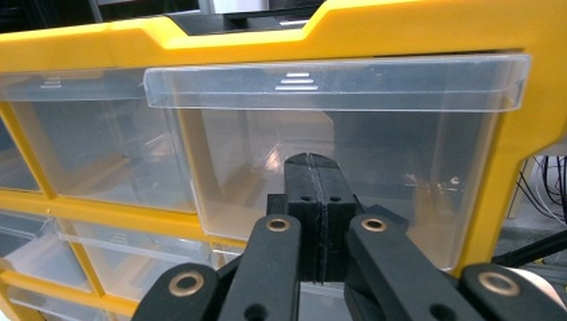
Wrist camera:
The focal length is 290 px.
(1) Depth check: which is nearer the camera, the point at column 397, row 52 or the point at column 87, row 234? Use a full sentence.
Solution: Comparing the point at column 397, row 52 with the point at column 87, row 234, the nearer to the camera is the point at column 397, row 52.
(2) Between the point at column 397, row 52 and the point at column 87, row 234, how far is it? Reply in plain English.
Solution: Straight-line distance, the point at column 87, row 234 to the point at column 397, row 52: 20.8 cm.
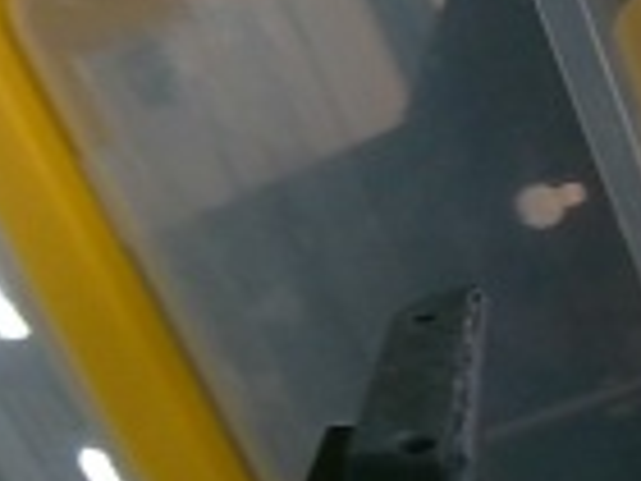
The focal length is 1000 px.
(3) Between the point at column 144, row 38 and the point at column 505, row 167, how far is it? Reply in plain English.
Solution: Straight-line distance, the point at column 505, row 167 to the point at column 144, row 38: 5.2 cm.
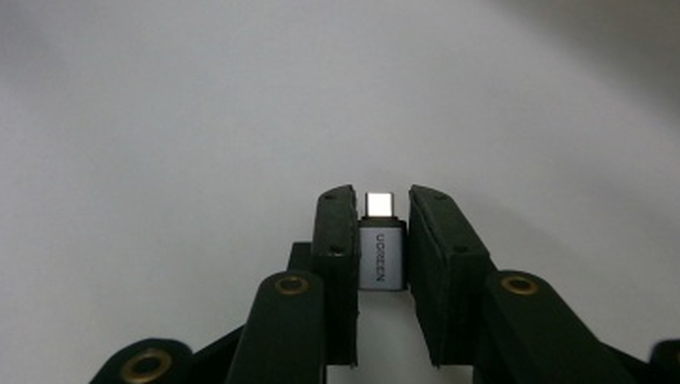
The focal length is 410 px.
(4) Between the point at column 390, row 371 and the point at column 679, row 98, how far is it? Reply in plain English.
Solution: Straight-line distance, the point at column 679, row 98 to the point at column 390, row 371: 12.5 cm.
